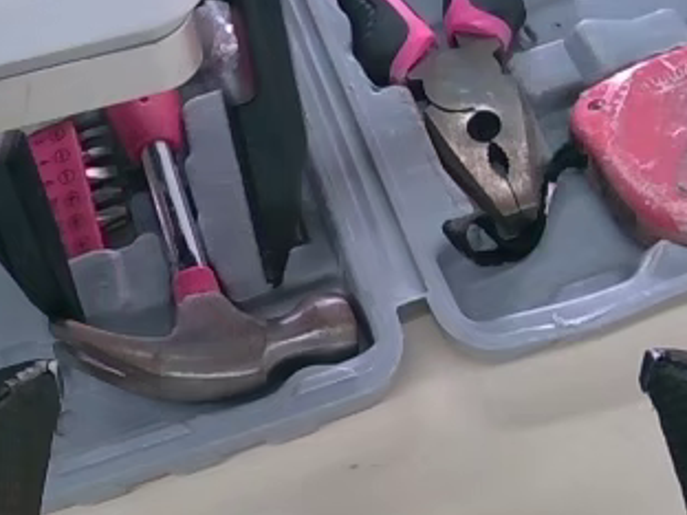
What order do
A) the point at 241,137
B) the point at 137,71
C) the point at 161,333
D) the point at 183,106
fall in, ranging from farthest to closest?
the point at 183,106 > the point at 161,333 > the point at 241,137 > the point at 137,71

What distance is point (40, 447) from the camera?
0.298 feet

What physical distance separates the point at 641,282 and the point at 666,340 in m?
0.019

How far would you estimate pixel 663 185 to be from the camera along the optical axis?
216mm

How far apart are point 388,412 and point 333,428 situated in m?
0.014

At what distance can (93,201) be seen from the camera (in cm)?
23.5

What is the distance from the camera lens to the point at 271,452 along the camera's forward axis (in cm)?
21.2

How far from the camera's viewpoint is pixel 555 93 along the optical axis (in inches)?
9.52

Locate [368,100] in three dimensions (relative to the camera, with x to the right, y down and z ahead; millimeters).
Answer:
(6, -43, 240)

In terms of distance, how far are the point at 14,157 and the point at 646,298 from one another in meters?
0.146

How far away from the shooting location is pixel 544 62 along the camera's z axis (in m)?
0.246

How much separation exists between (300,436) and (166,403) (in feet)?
0.112

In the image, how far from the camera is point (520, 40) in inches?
9.85

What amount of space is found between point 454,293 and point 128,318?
0.271 feet

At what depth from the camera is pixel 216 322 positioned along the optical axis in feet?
0.695

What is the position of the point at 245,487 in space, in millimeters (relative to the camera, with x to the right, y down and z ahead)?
(-24, 56, 208)

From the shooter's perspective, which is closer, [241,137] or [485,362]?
[241,137]

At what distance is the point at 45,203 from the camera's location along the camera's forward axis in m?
0.190

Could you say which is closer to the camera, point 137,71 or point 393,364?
point 137,71

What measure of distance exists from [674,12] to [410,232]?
0.100 metres

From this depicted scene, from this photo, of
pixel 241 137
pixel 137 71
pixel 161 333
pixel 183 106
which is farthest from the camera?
pixel 183 106

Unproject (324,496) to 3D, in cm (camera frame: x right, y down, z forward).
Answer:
(-0.5, 5.8, 20.6)

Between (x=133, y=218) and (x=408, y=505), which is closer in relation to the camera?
(x=408, y=505)
